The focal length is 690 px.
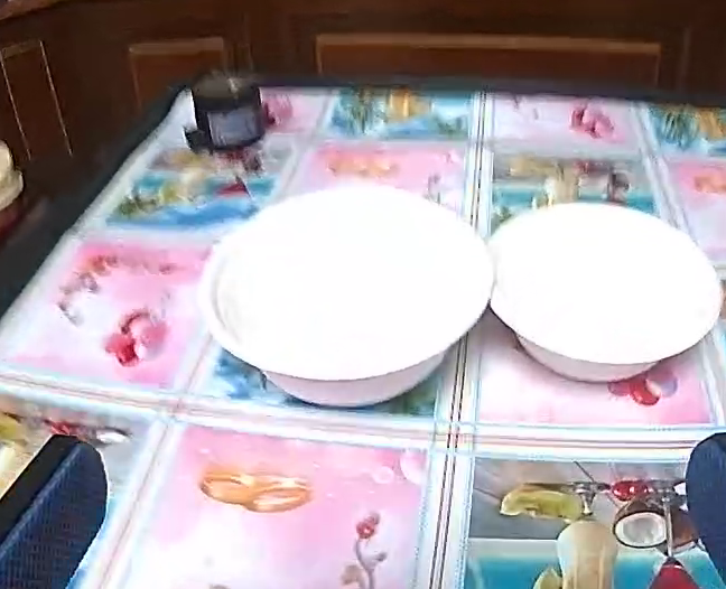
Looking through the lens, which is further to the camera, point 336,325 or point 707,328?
point 336,325

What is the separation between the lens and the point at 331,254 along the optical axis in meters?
0.399

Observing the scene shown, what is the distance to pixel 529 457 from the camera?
0.316m

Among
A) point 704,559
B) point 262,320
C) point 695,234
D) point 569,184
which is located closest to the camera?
point 704,559

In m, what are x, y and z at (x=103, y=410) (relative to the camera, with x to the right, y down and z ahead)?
(-0.141, 0.064, 0.355)

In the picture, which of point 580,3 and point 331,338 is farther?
point 580,3

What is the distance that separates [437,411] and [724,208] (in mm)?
285

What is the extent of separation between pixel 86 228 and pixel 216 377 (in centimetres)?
20.0

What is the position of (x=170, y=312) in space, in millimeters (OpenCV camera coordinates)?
(-118, 12, 413)

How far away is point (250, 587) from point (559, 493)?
0.143 m

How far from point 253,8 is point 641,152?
3.082 feet

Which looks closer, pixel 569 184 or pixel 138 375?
pixel 138 375

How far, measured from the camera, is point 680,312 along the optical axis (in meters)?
0.338

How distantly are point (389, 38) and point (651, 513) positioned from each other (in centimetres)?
111.7

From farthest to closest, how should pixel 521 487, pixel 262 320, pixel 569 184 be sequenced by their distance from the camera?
pixel 569 184
pixel 262 320
pixel 521 487

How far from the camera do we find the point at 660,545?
0.269 m

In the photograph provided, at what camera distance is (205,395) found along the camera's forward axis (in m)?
0.361

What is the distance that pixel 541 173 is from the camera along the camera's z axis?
0.510m

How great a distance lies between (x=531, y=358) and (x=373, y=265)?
0.343ft

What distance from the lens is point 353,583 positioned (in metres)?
0.273

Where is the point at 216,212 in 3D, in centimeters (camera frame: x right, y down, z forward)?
(-10.8, -6.0, 49.9)

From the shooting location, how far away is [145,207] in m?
0.511

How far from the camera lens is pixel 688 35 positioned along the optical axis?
1.130 meters
